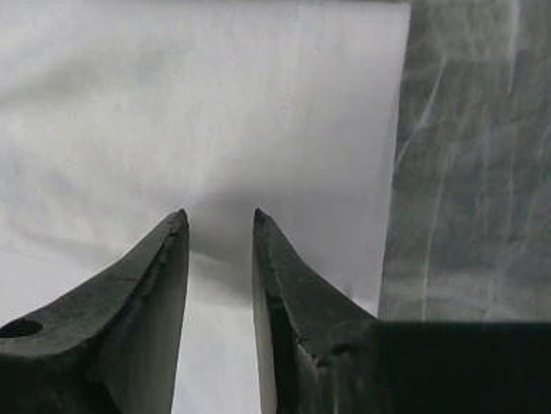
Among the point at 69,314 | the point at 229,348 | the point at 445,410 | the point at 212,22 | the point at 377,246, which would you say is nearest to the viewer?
the point at 445,410

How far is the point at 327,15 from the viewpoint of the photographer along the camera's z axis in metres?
0.14

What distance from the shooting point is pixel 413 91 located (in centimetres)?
14.2

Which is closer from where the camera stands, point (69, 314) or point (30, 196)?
point (69, 314)

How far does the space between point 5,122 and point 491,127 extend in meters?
0.14

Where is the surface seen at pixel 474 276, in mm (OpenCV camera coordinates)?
(55, 19, 163)

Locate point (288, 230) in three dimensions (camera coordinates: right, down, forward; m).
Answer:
(0.003, 0.006, 0.163)

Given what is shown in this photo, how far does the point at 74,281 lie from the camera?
7.16 inches

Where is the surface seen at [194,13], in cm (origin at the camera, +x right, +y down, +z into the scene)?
(-2.0, -4.9, 13.9)

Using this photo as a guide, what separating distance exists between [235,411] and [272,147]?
9.6 cm

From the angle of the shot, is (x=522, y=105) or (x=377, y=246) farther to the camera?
(x=377, y=246)

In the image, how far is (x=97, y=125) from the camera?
0.514ft

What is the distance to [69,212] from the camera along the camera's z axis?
17.0cm

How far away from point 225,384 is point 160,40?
113mm

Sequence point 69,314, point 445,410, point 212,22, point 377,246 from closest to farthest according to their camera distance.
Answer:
point 445,410, point 69,314, point 212,22, point 377,246

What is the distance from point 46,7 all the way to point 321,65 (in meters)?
0.07

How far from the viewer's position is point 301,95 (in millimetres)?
145

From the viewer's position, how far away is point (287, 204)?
0.16 metres

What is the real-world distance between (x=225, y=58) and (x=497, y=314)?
4.12 inches

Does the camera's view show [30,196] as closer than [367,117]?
No

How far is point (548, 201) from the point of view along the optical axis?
15.0 centimetres

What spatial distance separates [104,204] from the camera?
0.17 metres

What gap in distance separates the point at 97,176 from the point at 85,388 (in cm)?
10.9
